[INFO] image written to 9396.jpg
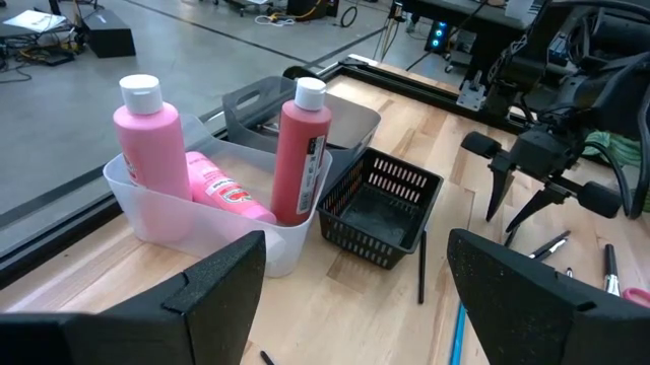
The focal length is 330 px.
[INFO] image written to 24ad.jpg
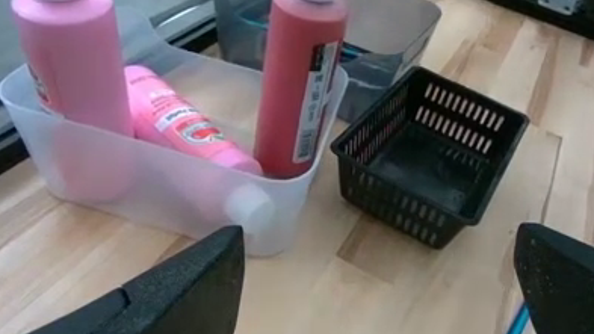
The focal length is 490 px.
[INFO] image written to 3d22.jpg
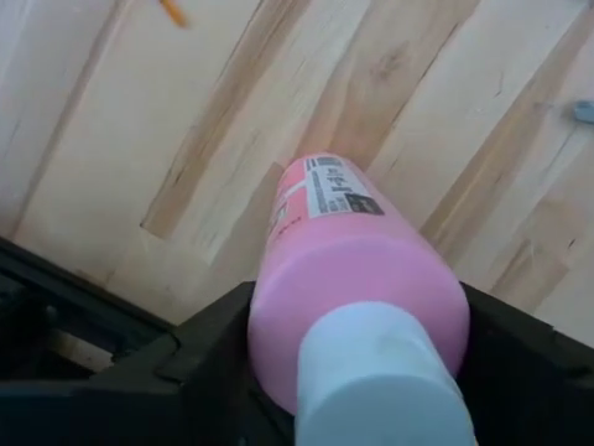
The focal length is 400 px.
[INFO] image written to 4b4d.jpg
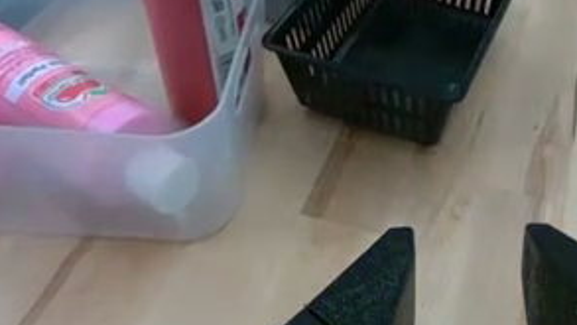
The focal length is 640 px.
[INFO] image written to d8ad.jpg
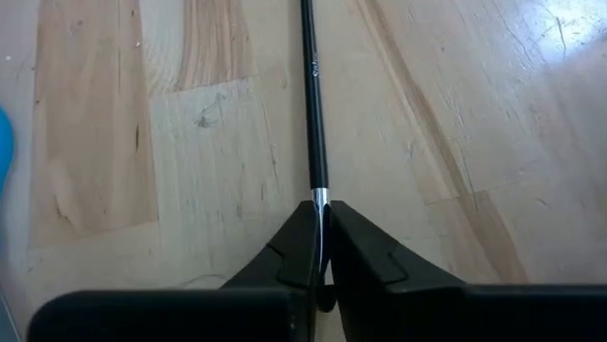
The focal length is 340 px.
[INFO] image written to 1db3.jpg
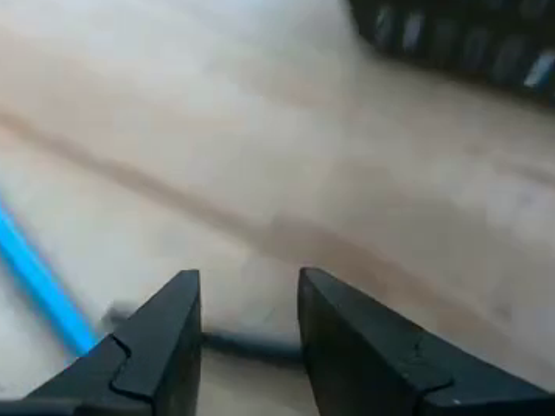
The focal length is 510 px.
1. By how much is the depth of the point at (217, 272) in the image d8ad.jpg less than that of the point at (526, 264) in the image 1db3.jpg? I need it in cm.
2.8 cm.
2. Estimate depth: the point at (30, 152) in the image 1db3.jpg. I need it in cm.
14.5 cm.
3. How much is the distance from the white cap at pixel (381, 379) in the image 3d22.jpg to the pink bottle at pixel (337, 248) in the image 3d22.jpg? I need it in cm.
3.0 cm.
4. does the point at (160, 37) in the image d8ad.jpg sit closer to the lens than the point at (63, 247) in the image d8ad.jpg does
No.
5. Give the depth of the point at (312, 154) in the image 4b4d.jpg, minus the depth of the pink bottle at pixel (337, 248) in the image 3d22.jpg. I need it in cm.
28.5 cm.
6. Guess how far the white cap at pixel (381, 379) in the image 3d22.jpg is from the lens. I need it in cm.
5.4 cm.
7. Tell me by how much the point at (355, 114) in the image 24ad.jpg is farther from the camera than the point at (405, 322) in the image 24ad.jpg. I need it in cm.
14.1 cm.
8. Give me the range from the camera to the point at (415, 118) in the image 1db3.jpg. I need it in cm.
13.6 cm.
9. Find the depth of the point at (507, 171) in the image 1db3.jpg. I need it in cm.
12.8 cm.
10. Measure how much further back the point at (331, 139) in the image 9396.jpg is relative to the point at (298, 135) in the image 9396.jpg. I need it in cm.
23.2 cm.
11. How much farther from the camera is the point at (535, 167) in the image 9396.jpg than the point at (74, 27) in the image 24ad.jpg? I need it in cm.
11.3 cm.
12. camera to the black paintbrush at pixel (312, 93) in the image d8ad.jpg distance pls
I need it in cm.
11.2 cm.
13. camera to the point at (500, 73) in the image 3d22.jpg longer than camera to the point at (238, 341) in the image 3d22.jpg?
Yes.
